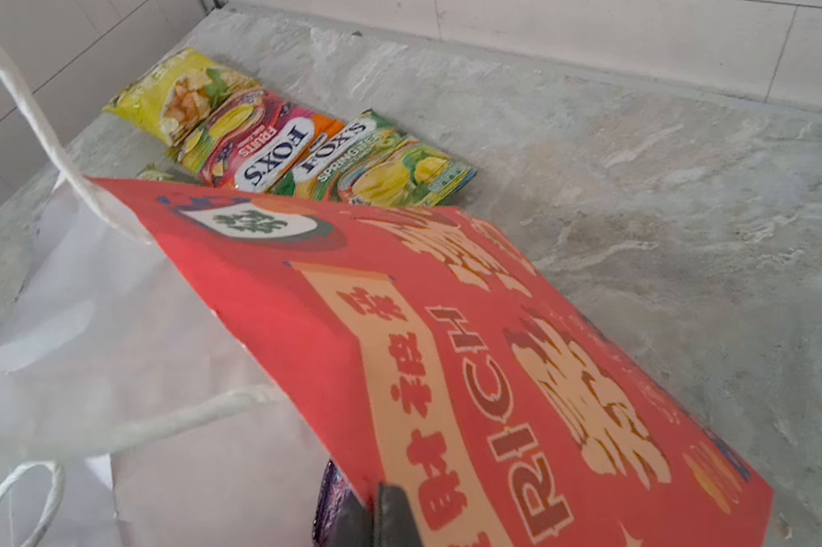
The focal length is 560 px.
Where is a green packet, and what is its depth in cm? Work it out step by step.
Position in the image: (371, 166)
Endpoints: (311, 151), (475, 170)
Span in pixels = √((475 − 311)² + (170 − 151)²) = 165 px
True span ≈ 15.6 cm
Distance = focal length × true span / span in pixels = 560 × 15.6 / 165 = 52.9 cm
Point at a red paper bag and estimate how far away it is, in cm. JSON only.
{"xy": [591, 513], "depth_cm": 15.1}
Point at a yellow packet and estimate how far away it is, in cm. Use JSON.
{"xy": [189, 83], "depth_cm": 63.9}
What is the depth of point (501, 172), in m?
0.50
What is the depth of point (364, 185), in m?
0.49
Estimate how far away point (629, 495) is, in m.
0.17
